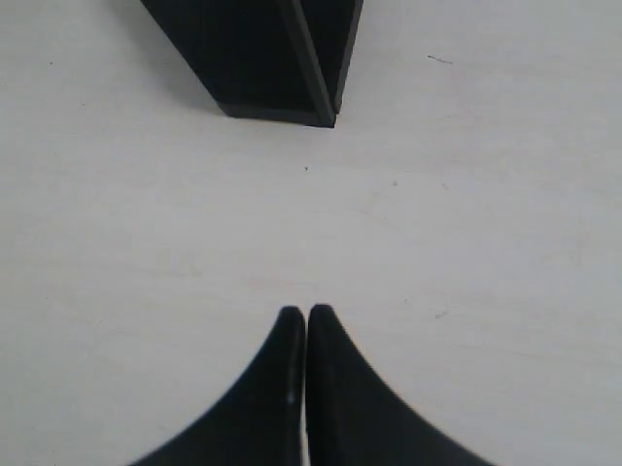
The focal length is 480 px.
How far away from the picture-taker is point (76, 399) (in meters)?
0.391

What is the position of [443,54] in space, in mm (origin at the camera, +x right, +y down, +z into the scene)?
(116, -137, 417)

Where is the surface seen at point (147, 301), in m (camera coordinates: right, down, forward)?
(-0.136, 0.074, 0.404)

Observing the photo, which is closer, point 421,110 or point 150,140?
point 421,110

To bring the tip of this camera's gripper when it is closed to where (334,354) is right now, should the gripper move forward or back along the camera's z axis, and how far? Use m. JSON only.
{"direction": "back", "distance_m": 0.029}

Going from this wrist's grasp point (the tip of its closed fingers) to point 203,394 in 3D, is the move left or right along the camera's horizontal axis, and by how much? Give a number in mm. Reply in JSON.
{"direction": "left", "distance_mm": 81}

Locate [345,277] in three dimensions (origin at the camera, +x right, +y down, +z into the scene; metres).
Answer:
(0.028, 0.050, 0.373)

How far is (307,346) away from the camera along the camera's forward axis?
9.6 cm

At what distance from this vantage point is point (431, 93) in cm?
40.8

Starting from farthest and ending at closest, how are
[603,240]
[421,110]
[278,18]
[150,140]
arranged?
[150,140], [421,110], [603,240], [278,18]

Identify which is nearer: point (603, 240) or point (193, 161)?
point (603, 240)

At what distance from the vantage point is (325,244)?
0.385 meters

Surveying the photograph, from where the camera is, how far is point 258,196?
1.352ft

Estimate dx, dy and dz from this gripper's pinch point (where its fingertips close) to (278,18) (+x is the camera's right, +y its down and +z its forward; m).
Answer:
(-0.019, -0.153, 0.180)

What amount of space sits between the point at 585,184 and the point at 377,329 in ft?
0.613

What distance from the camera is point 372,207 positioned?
387mm

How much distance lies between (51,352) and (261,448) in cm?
41.6

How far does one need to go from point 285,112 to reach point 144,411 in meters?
0.267

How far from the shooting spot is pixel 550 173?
0.365m

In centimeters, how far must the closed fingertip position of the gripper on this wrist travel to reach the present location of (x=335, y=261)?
26.0

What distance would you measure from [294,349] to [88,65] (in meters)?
0.502

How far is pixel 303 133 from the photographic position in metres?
0.422

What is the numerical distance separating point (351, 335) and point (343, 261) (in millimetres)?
57

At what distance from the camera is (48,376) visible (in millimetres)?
403

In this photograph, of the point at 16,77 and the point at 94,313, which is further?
the point at 16,77

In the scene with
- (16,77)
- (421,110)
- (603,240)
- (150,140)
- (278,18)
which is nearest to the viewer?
(278,18)

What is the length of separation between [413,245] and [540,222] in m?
0.093
